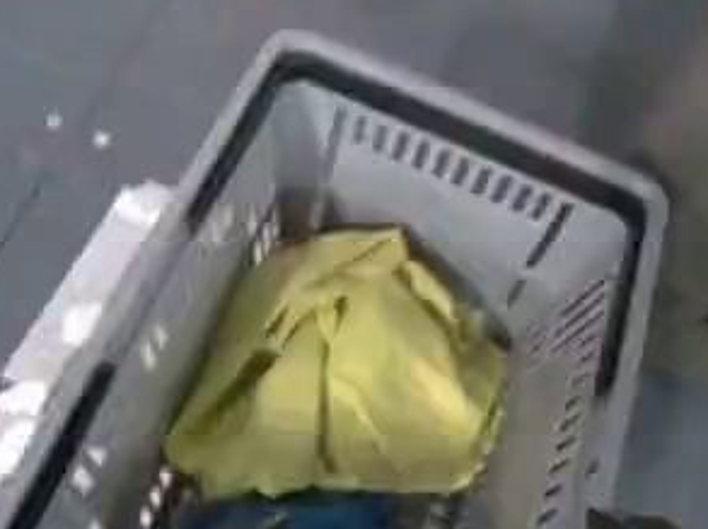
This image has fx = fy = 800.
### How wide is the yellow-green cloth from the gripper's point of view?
238 millimetres

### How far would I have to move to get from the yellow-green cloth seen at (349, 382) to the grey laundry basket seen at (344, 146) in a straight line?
195 millimetres

